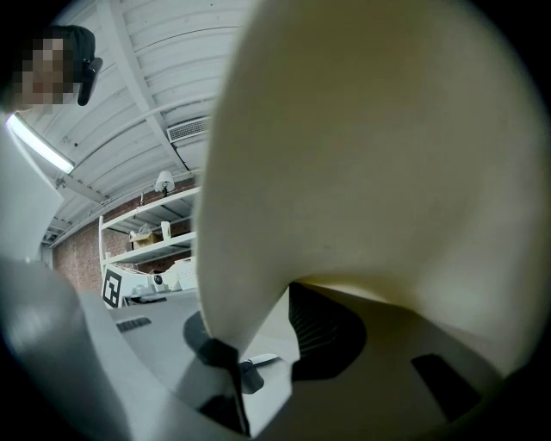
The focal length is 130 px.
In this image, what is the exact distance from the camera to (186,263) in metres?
0.93

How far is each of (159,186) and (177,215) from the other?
46.0 centimetres

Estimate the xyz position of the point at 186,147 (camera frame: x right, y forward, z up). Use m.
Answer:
(-1.134, 1.336, 0.878)

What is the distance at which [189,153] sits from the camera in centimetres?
144.3

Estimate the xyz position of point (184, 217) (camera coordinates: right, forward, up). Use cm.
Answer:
(-126.0, 157.6, -0.8)

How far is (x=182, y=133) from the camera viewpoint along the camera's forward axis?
3.816ft

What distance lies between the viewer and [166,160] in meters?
1.57

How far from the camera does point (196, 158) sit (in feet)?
5.12

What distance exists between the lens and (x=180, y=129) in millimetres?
1134

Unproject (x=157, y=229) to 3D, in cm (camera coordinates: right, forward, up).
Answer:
(-166.2, 145.1, -17.9)

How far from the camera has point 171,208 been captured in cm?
125.1

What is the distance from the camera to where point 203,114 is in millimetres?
1289

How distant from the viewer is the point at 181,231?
155.6 cm
